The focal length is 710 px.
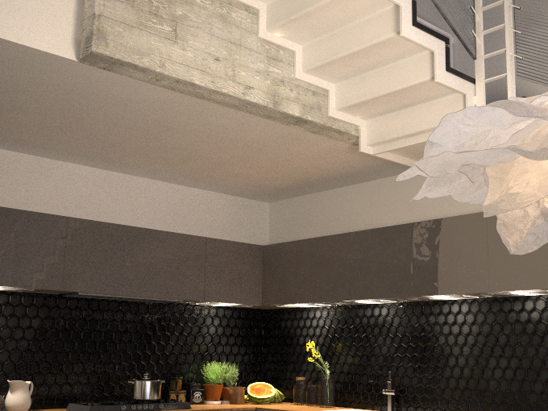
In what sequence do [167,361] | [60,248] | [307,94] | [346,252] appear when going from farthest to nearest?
1. [167,361]
2. [346,252]
3. [60,248]
4. [307,94]

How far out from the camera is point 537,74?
3.81 m

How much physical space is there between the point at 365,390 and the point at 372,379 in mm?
114

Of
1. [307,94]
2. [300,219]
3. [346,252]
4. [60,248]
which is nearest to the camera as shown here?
[307,94]

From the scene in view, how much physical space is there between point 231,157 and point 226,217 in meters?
1.28

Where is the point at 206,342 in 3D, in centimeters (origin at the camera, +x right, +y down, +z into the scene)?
(-58, 118, 613)

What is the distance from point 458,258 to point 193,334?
8.06ft

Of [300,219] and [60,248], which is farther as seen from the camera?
[300,219]

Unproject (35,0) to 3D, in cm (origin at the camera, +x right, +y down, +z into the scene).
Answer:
(-115, -99, 351)

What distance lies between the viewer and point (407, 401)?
5.25 meters

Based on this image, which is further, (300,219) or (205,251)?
(300,219)

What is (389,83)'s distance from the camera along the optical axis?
4.21 meters

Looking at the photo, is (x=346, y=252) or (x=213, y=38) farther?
(x=346, y=252)

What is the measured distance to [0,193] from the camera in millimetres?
5162

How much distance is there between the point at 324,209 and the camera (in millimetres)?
6265

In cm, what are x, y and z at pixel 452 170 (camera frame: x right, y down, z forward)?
(45, -9, 179)

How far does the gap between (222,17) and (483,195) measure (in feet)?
7.76

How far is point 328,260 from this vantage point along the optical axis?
562 centimetres

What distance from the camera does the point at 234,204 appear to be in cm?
657

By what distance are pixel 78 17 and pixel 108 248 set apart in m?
2.07

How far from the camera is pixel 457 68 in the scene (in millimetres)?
5403

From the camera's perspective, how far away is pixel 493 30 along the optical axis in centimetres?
408

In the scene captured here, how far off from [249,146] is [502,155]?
3.43 metres
